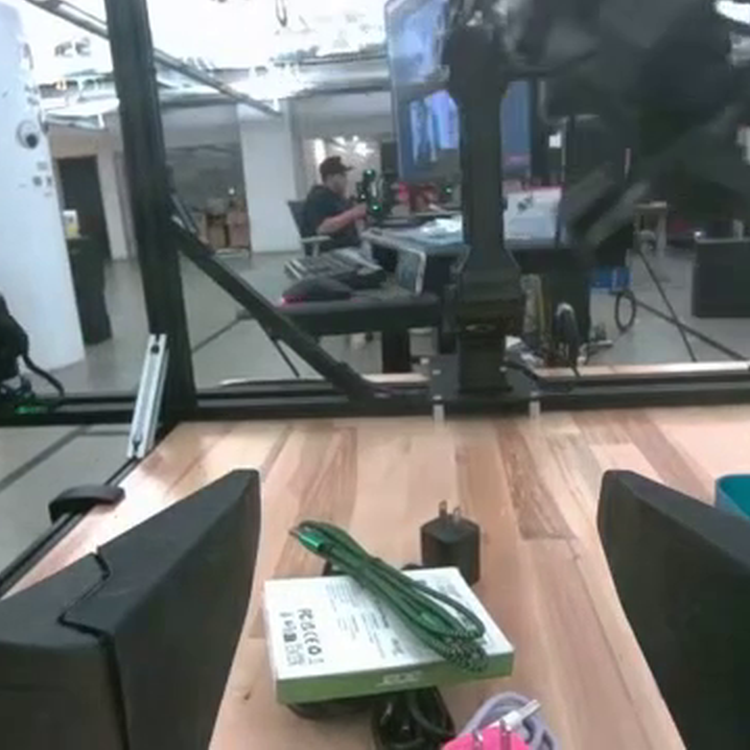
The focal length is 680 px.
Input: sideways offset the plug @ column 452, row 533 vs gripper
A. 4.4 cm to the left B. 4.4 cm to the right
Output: B
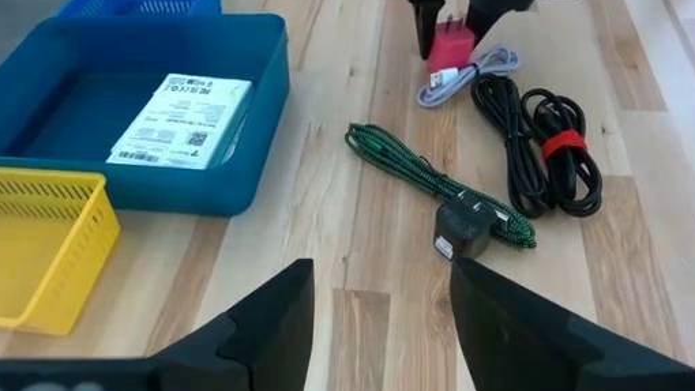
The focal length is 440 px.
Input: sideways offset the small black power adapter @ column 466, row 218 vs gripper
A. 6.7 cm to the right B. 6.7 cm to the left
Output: A
